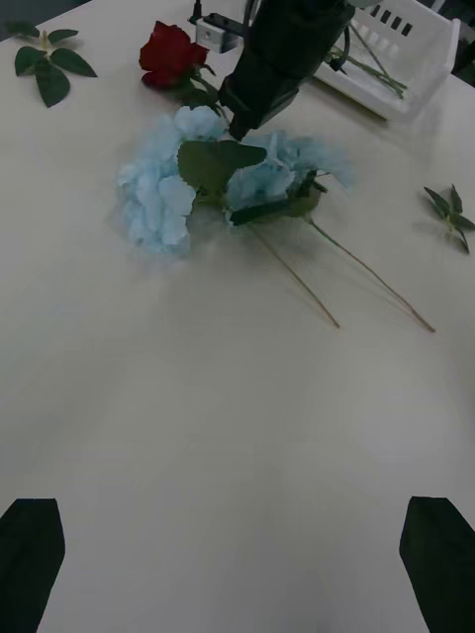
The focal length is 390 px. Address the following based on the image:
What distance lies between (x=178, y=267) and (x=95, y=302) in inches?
3.63

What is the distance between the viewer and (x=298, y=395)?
0.372m

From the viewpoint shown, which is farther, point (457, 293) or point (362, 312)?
point (457, 293)

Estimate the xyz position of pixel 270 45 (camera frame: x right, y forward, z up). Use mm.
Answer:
(34, 371, 262)

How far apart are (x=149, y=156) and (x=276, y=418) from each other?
0.276 m

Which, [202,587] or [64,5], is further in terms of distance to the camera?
[64,5]

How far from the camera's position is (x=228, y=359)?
36.7cm

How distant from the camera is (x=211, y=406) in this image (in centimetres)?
34.0

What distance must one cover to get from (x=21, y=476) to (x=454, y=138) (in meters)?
0.893

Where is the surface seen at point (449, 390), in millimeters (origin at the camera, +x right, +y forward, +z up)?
(242, 436, -83)

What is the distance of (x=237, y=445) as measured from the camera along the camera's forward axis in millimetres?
331

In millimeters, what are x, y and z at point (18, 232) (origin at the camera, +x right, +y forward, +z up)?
(-205, 364, 80)

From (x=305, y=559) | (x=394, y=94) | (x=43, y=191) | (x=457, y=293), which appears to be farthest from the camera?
(x=394, y=94)

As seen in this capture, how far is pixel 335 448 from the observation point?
0.357 metres

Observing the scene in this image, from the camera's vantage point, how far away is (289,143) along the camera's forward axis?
44.7 centimetres

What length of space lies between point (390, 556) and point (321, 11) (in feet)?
1.564

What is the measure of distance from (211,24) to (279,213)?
9.06 inches

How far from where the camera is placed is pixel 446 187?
65.7 centimetres

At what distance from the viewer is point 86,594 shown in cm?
25.1

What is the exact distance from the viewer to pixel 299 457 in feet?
1.123

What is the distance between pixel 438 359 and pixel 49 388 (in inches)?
16.27

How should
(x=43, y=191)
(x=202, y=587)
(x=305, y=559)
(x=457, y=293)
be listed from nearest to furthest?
(x=202, y=587) < (x=305, y=559) < (x=43, y=191) < (x=457, y=293)

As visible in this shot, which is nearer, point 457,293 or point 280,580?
point 280,580
